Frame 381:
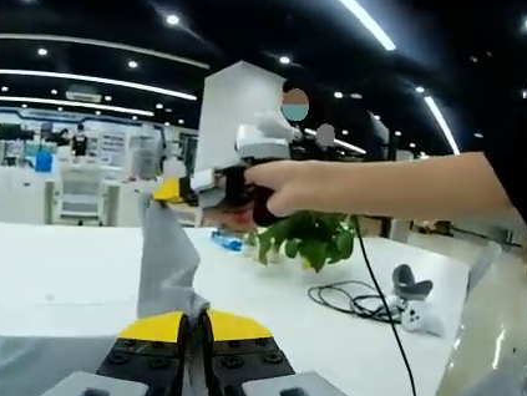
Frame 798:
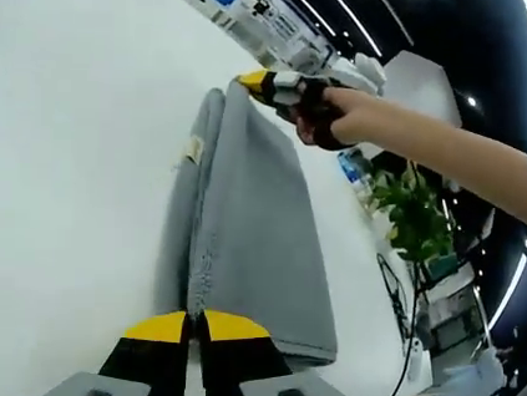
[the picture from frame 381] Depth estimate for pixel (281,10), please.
97.2 inches.

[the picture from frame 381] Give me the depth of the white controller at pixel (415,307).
22.7 inches.

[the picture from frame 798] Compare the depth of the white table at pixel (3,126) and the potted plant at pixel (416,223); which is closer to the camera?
The white table.

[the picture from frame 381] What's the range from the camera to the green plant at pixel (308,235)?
30.7 inches.

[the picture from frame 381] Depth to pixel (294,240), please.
31.0 inches.

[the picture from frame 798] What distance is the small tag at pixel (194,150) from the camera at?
9.2 inches.

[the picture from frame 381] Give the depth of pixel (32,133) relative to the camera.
145.3 inches.

